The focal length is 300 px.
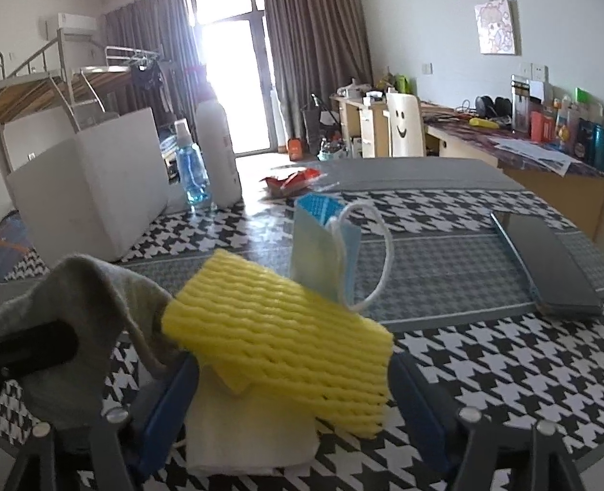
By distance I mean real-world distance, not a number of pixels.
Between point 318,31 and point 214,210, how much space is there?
144.51 inches

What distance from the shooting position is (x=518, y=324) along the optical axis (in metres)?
0.162

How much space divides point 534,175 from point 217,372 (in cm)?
72.3

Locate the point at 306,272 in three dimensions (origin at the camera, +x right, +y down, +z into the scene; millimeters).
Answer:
(2, 14, 154)

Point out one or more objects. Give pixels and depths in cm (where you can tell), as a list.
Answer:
- dark phone [547,262]
- white folded tissue [244,440]: 10.8 cm
- yellow foam net [283,329]
- blue face mask [321,257]: 13.5 cm

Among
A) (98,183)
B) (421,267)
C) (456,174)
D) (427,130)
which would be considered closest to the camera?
(421,267)

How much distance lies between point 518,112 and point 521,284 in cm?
104.9

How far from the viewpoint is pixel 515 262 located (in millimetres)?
214

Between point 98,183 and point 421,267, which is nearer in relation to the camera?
point 421,267

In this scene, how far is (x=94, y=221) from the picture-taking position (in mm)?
271

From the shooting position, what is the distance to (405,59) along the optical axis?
2.093m

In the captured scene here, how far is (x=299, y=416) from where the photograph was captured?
0.120m

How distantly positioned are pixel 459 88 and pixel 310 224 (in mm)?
1892

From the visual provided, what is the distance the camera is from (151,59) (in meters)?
2.315

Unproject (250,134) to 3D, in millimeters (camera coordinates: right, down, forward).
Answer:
(-679, -1504, 3739)

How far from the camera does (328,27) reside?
9.526ft

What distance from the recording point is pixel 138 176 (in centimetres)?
34.1

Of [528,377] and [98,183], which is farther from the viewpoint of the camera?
[98,183]
